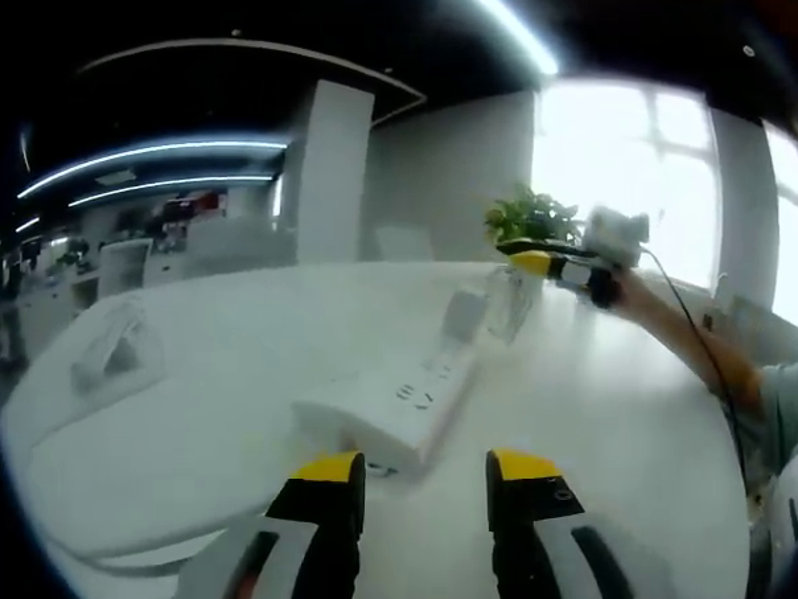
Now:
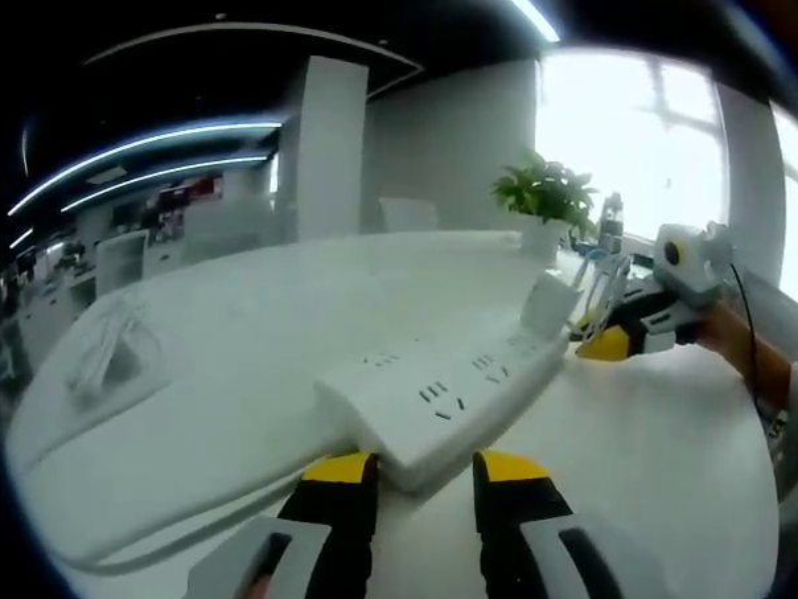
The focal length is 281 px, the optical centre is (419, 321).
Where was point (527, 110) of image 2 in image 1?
[524, 143]
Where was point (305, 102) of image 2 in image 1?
[312, 126]
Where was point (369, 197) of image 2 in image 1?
[369, 224]
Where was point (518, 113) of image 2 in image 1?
[515, 146]
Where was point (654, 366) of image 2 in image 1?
[568, 391]
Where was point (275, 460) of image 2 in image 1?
[224, 417]
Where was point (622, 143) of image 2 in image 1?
[615, 176]
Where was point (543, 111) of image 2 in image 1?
[539, 145]
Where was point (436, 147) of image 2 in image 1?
[435, 178]
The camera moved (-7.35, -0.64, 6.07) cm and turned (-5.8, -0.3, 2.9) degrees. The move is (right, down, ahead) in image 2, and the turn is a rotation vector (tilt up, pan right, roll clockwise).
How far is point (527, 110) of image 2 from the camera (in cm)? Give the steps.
Same point in image 1: (524, 143)
Lens distortion: too large to triangulate
Estimated depth ~ 177.7 cm
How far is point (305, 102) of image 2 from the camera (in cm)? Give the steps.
Same point in image 1: (312, 126)
Lens distortion: too large to triangulate
Estimated depth ~ 179.4 cm
